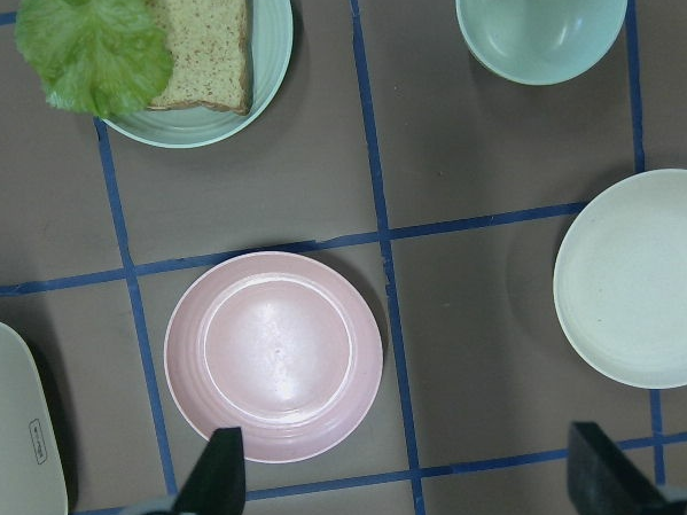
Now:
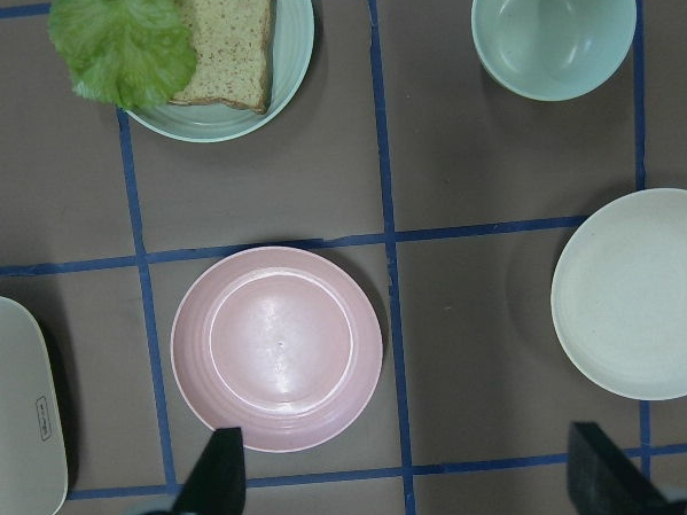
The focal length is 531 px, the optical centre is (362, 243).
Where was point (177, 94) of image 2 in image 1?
[154, 99]
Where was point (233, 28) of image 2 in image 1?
[208, 26]
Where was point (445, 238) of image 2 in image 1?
[441, 232]
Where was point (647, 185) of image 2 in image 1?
[647, 167]
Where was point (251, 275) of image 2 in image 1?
[243, 282]
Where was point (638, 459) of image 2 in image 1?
[650, 449]
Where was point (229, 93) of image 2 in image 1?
[209, 95]
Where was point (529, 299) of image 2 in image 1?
[531, 291]
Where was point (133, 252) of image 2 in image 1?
[120, 265]
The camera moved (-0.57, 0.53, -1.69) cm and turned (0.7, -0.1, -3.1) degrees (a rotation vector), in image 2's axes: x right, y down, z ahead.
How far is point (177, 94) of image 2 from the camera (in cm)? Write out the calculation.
Match in image 1: (154, 99)
Lens distortion: small
Corrected for the turn = (154, 99) rotated by (-0.7, 0.1, 3.1) degrees = (164, 95)
Shift in x = 164 - 177 = -13 px
Pixels from centre = 164 - 362 = -198 px
Depth = (focal length * move right - pixels from centre * move ahead) / shift = (531 * (-0.57) - (-198) * (-1.69)) / (-13) = (-302.67 - 334.62) / (-13) = -637.29 / (-13) = 49.0 cm
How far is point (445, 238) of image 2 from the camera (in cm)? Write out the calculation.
Match in image 1: (441, 232)
Lens distortion: small
Corrected for the turn = (441, 232) rotated by (-0.7, 0.1, 3.1) degrees = (442, 243)
Shift in y = 243 - 238 = 5 px, too small to triangulate
Estimated depth ≈ 51.9 cm
